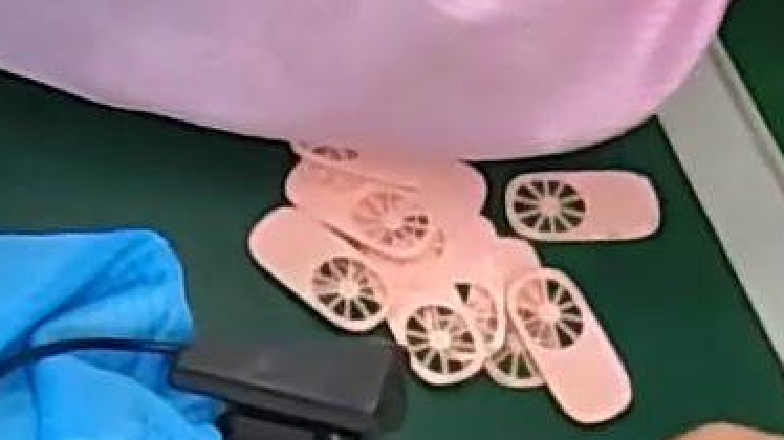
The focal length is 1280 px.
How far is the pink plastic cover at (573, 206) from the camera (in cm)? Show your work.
Edges: (503, 208), (660, 204)
Actual size ≈ 6.0 cm
Size in the image = √((660 - 503)² + (208 - 204)²) = 157 px
Distance = focal length × actual size / size in the image = 1280 × 6.0 / 157 = 48.9 cm
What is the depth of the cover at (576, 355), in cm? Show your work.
Edges: (526, 271), (610, 421)
Actual size ≈ 6.2 cm
Size in the image = √((610 - 526)² + (421 - 271)²) = 172 px
Distance = focal length × actual size / size in the image = 1280 × 6.2 / 172 = 46.1 cm
